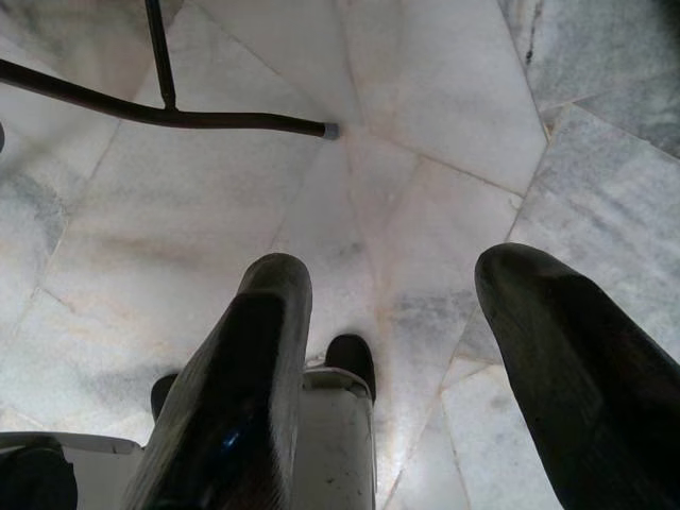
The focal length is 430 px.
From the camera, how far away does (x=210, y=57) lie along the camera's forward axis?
27.38 inches

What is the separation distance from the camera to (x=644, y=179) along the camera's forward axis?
63.7 centimetres

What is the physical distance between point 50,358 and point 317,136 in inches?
21.41

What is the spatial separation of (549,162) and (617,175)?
3.99 inches

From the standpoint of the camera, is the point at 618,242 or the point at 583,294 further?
the point at 618,242

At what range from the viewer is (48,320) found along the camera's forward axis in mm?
675

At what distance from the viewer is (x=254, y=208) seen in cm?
66.4

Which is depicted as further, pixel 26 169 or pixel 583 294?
pixel 26 169

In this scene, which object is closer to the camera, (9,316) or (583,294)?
(583,294)

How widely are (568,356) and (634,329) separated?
0.035 feet

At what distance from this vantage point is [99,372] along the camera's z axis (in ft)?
2.165

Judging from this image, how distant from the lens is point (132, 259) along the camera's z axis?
0.672m

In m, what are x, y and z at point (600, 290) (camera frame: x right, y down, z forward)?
(0.046, 0.007, 0.075)

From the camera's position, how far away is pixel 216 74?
0.691 meters

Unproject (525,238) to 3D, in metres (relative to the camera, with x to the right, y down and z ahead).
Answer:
(0.272, -0.020, 0.635)

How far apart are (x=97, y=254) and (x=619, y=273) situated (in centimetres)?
79.8

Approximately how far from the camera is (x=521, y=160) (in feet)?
2.120

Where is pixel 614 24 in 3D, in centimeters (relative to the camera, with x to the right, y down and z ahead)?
(42.2, -35.1, 66.3)

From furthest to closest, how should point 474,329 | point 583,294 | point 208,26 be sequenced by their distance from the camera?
point 208,26 > point 474,329 > point 583,294

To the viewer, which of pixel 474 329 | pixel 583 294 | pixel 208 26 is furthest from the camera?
pixel 208 26

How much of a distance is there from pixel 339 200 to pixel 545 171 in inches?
12.32

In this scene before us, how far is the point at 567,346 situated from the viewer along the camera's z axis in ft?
0.219

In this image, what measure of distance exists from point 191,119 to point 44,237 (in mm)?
358
